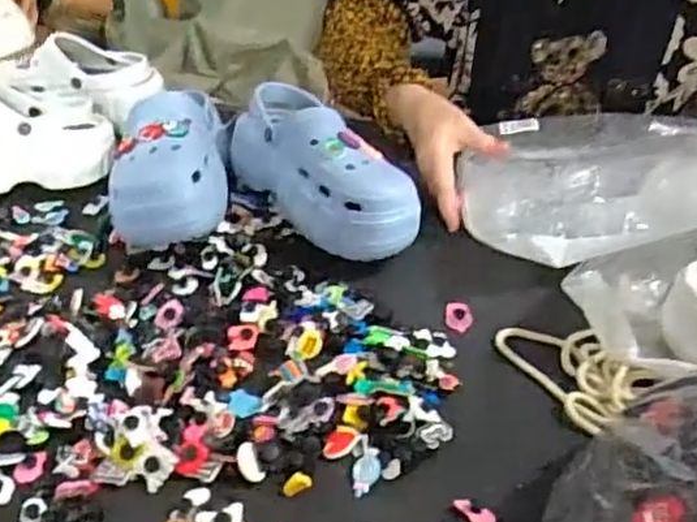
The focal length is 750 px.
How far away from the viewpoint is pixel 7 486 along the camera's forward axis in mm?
524

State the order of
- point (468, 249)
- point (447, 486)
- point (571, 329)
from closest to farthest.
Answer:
1. point (447, 486)
2. point (571, 329)
3. point (468, 249)

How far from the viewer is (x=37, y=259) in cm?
74.1

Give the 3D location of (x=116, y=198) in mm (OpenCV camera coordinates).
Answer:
(-224, -61, 717)

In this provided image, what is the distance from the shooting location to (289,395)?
0.586 meters

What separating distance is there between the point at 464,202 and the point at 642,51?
14.79 inches

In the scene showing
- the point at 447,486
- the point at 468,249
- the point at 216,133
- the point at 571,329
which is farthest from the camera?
the point at 216,133

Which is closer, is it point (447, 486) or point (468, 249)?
point (447, 486)

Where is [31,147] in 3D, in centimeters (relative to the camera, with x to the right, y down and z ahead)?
(-35.1, -12.6, 81.4)

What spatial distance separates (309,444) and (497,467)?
0.436ft

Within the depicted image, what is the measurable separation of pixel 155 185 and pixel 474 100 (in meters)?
0.525

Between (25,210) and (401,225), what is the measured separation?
0.428 meters

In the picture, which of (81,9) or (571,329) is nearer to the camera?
(571,329)

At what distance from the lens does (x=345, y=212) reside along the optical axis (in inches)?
27.34

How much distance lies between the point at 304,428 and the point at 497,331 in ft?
0.649

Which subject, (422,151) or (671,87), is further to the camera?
(671,87)

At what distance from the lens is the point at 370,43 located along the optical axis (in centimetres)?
88.0

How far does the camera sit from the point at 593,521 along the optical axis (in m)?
0.400

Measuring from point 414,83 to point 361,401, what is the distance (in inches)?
15.17

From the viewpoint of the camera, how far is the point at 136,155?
0.727 metres

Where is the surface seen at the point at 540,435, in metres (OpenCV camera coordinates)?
(0.138, 0.126, 0.559)

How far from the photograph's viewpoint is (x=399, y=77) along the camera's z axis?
840 millimetres

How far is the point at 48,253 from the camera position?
751 mm
